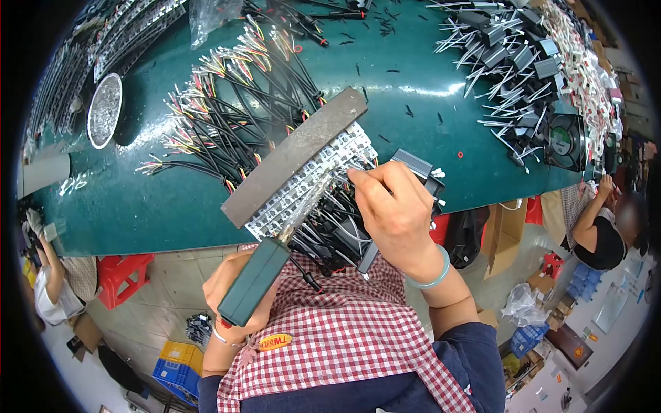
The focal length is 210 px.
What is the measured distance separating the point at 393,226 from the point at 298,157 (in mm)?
117

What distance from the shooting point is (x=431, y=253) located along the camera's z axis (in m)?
0.231

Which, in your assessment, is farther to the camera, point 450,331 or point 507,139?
point 507,139

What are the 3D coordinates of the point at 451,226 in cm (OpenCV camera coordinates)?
(34.0, 5.7, 57.1)

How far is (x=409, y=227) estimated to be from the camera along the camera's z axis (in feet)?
0.598

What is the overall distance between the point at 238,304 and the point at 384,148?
9.65 inches

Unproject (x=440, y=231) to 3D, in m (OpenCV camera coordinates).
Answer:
(0.305, 0.073, 0.581)

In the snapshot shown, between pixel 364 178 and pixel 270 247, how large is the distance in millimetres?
110

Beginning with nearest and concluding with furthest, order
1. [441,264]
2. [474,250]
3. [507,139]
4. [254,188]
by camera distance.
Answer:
[254,188] → [441,264] → [507,139] → [474,250]

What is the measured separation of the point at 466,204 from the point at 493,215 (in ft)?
2.234

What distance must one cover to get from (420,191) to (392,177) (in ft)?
0.101

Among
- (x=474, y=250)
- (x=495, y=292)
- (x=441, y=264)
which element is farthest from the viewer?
(x=495, y=292)

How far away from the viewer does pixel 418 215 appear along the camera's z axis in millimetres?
182

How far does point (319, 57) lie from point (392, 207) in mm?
212

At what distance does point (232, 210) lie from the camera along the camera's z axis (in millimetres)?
221

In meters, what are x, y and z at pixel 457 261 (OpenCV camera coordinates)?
(0.400, 0.181, 0.613)

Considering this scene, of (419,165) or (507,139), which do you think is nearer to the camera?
(419,165)

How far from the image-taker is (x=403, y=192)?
0.629ft

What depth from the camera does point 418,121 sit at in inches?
10.47

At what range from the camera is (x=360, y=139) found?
0.239 metres

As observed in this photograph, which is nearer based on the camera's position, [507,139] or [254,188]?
[254,188]

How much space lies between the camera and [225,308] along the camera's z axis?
136 mm

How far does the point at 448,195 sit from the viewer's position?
0.303 m
